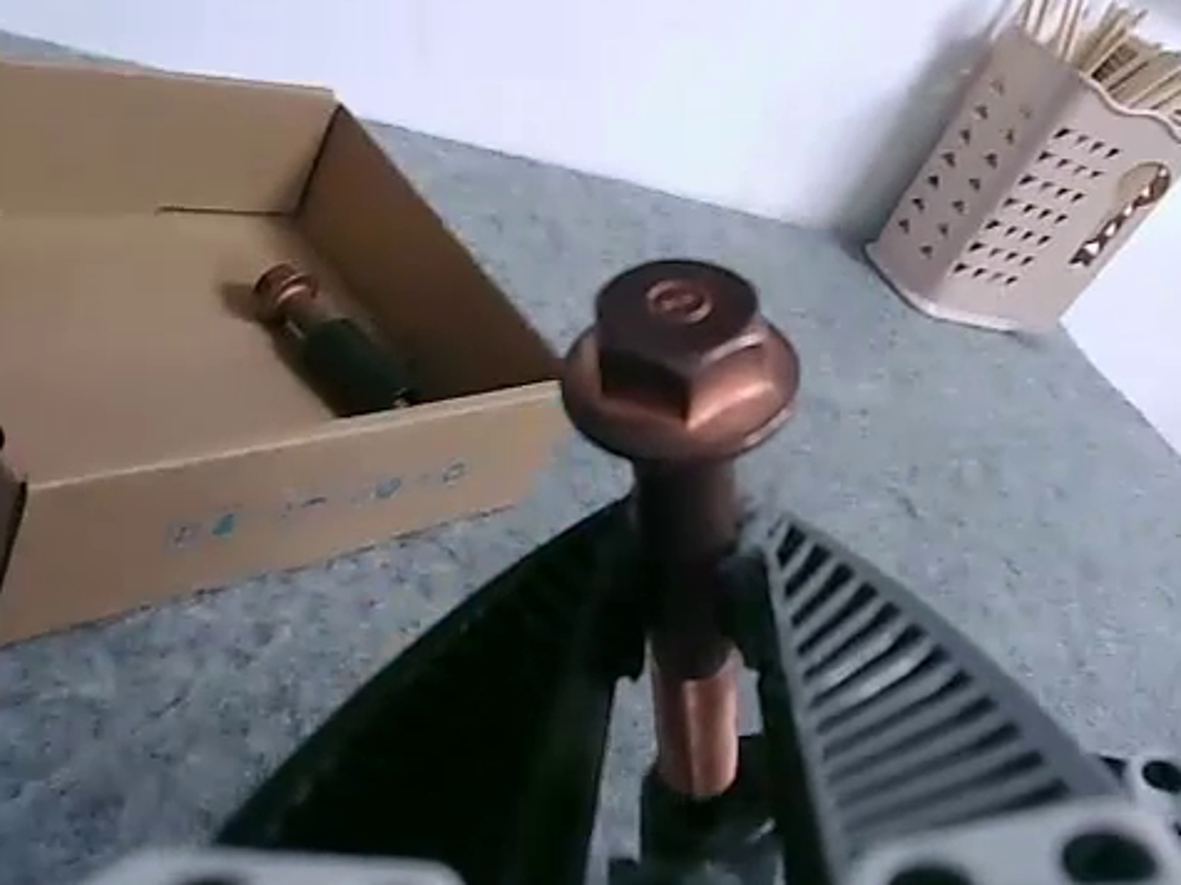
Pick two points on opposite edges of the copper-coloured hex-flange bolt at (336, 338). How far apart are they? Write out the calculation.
Real span ≈ 2.0 cm
Edge pixels: (307, 368), (354, 321)
Span in pixels = √((354 − 307)² + (368 − 321)²) = 66 px
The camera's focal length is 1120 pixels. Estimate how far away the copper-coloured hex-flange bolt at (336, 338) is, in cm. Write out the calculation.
Distance from the camera = focal length × real span / span in pixels = 1120 × 2.0 / 66 = 33.9 cm
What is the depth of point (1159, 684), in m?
0.476
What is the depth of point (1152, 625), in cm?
51.9
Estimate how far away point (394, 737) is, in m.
0.094
